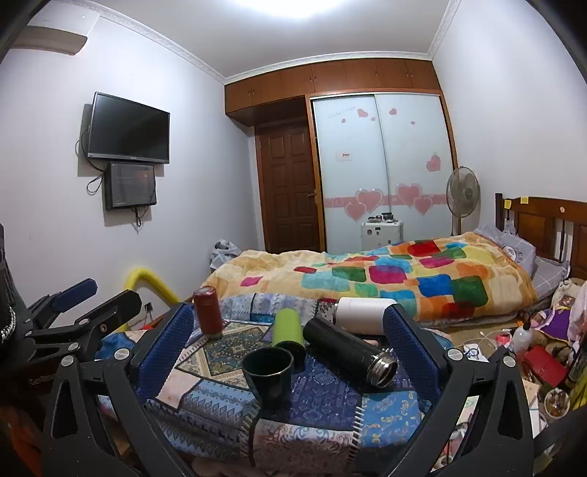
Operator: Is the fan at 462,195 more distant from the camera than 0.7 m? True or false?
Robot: True.
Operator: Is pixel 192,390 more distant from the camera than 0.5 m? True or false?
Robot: False.
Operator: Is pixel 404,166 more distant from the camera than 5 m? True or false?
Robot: False.
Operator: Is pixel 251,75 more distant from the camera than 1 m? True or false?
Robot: True.
